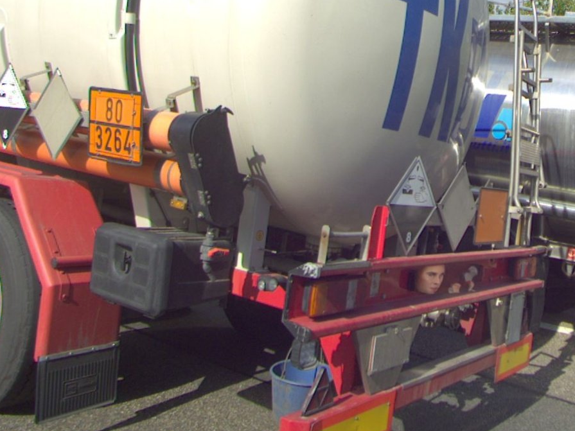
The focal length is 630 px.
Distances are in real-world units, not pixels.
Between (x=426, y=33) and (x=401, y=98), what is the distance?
325 mm

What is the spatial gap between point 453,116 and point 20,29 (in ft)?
8.22

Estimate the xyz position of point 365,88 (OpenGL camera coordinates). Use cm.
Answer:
(34, 54, -277)

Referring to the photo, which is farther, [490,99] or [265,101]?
[490,99]

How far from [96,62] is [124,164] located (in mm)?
658

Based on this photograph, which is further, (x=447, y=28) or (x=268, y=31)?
(x=447, y=28)

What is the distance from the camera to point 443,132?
10.4ft

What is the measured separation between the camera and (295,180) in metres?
2.91

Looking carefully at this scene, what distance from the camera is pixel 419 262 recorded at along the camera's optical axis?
455cm

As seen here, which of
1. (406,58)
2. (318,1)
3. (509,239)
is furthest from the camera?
(509,239)

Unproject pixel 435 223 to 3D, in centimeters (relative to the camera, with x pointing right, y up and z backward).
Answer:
(64, -3, -268)

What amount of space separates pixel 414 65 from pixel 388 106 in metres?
0.23

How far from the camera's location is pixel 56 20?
366cm

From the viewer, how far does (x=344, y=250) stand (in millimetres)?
3550

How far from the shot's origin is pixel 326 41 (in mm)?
2661

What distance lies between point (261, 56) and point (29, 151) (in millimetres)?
1592

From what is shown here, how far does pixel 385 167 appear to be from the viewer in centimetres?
303

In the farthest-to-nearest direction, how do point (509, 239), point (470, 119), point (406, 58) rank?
1. point (509, 239)
2. point (470, 119)
3. point (406, 58)

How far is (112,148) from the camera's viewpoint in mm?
3084

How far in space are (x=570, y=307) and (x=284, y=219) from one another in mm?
5637

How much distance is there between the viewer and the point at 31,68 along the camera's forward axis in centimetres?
392

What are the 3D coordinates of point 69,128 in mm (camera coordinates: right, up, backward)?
(-965, 390, -3128)

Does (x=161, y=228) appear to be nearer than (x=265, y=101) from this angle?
No
